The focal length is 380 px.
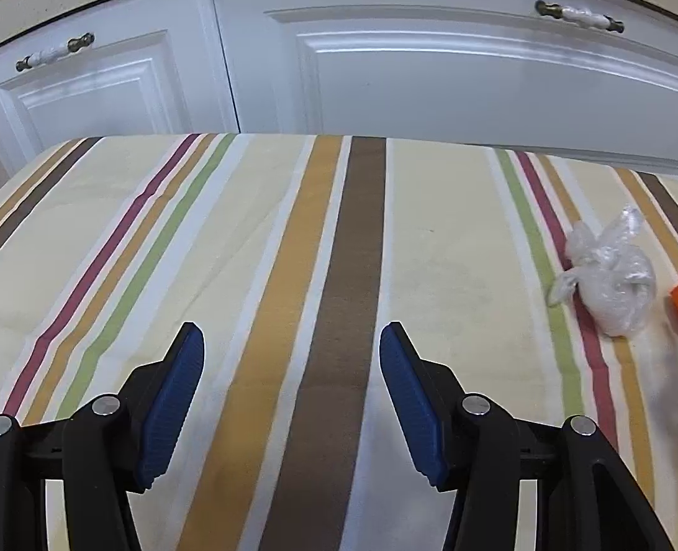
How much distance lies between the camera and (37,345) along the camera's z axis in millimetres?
176

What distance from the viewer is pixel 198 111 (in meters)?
0.374

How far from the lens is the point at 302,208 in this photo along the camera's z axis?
253mm

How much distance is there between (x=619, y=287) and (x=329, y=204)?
0.190 meters

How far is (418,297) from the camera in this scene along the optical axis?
200mm

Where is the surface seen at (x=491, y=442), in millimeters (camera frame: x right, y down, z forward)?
(32, 35, 70)

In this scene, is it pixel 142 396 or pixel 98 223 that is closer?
pixel 142 396

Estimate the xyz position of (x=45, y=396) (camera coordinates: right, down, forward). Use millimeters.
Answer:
(-155, 71, 155)

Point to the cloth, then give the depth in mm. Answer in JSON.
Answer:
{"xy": [167, 269], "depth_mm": 218}

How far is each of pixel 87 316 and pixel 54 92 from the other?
344mm

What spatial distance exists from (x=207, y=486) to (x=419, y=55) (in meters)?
0.395

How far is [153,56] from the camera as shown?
320 mm

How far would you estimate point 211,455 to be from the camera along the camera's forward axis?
0.478 feet

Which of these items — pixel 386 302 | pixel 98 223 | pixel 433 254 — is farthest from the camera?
pixel 98 223

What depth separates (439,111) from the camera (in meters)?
0.385

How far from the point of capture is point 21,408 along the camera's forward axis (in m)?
0.148

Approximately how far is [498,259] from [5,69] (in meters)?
0.572

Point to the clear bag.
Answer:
[609,282]

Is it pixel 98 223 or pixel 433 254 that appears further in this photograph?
pixel 98 223
